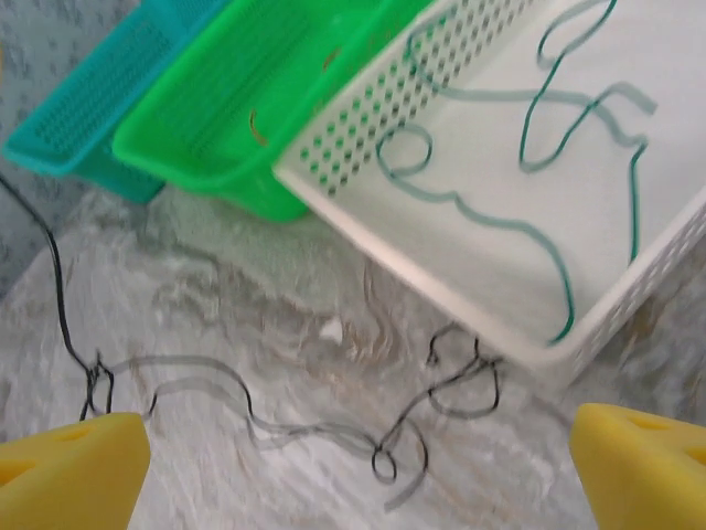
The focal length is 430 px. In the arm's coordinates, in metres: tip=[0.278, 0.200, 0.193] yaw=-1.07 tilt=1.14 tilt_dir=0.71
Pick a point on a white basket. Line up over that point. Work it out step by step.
White basket: pixel (493, 281)
Spot straight below the gripper: (500, 519)
Error right in the image ≈ 0.026 m
Error up in the image ≈ 0.137 m
Image right, in the arm's axes = (cos(yaw), sin(yaw)) = (cos(-1.07), sin(-1.07)) = (0.480, -0.877)
Image up, in the arm's axes = (-sin(yaw), cos(yaw)) = (0.877, 0.480)
Move = error right · image right + error up · image up = 0.026 · (0.480, -0.877) + 0.137 · (0.877, 0.480) = (0.133, 0.043) m
New position = tip + move = (0.278, 0.200) + (0.133, 0.043) = (0.411, 0.243) m
Distance to move = √(0.133² + 0.043²) = 0.140 m
Lined up before moving (within 0.02 m)? 0.140 ≥ 0.02, so no
